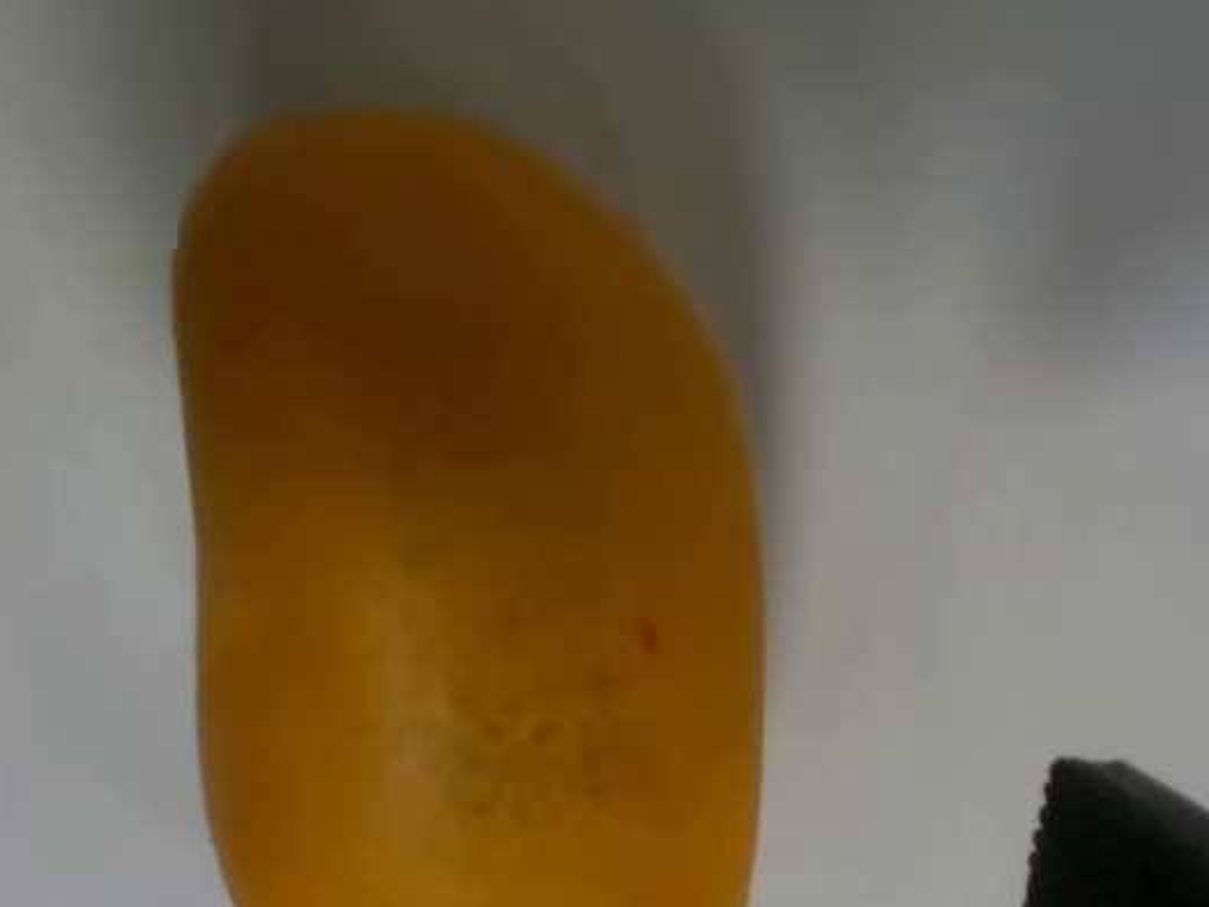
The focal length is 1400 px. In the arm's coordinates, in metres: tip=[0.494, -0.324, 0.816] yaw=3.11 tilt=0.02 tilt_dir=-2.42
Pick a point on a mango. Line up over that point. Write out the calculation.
Mango: at (473, 578)
Where the gripper would land: (502, 821)
Gap right in the image ≈ -0.003 m
Gap up in the image ≈ 0.023 m
Image right, in the arm's axes = (cos(yaw), sin(yaw)) = (cos(3.11), sin(3.11)) = (-1.000, 0.032)
Image up, in the arm's axes = (-sin(yaw), cos(yaw)) = (-0.032, -1.000)
Move = gap right × image right + gap up × image up = -0.003 × (-1.000, 0.032) + 0.023 × (-0.032, -1.000) = (0.002, -0.023) m
Target = tip + move = (0.494, -0.324) + (0.002, -0.023) = (0.496, -0.347) m
Length of the move = √(0.002² + (-0.023)²) = 0.023 m
Already lined up (within 0.02 m)? 0.023 ≥ 0.02, so no
